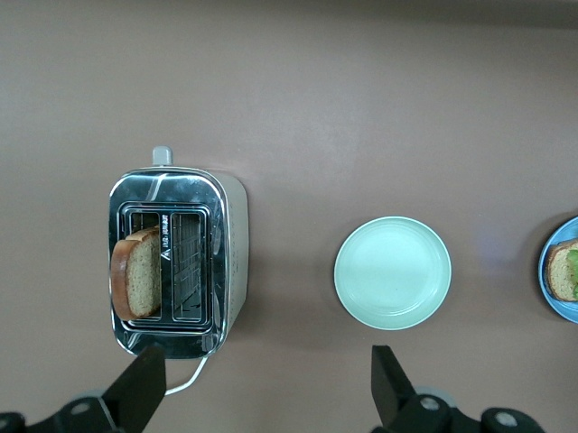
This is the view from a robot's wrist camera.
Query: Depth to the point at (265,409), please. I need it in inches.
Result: 25.6 inches
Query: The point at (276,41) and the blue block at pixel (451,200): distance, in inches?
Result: can't see any blue block
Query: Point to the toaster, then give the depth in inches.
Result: (231,253), 17.9 inches
